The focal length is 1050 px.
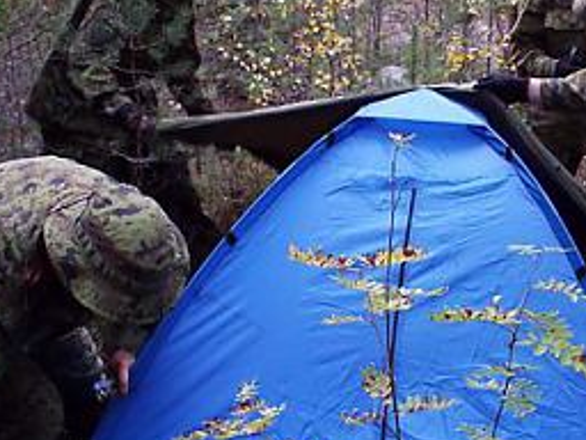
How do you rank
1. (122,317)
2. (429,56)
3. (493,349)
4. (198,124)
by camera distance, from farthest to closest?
(429,56), (198,124), (493,349), (122,317)

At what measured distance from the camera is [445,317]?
243 centimetres

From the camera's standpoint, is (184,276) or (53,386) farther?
(53,386)

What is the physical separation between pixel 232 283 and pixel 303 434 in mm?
656

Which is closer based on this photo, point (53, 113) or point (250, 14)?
point (53, 113)

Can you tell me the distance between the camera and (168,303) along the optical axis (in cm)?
298

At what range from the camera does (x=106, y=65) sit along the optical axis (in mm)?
4913

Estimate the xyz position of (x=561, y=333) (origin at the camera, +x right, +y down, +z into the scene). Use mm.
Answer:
(577, 243, 2221)

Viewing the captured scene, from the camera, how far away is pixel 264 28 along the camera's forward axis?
11236mm

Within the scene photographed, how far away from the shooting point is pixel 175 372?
3758 millimetres

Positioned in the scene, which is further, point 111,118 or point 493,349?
point 111,118

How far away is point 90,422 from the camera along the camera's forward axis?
4.09 metres

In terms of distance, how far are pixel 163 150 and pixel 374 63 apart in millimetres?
6377

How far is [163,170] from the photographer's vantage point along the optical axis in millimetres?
5177

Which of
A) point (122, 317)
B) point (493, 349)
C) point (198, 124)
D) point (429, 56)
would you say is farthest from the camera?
point (429, 56)

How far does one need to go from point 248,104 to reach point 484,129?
7.65 metres

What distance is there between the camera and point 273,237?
3.91 m

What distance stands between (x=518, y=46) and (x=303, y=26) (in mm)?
5800

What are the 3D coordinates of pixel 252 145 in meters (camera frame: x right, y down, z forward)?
(-0.18, -0.34, 4.81)

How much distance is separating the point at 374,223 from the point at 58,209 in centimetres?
126

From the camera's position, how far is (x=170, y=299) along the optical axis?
2.96 metres

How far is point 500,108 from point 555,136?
4.78 feet

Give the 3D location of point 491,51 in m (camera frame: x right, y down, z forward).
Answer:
(1.68, -1.43, 8.82)
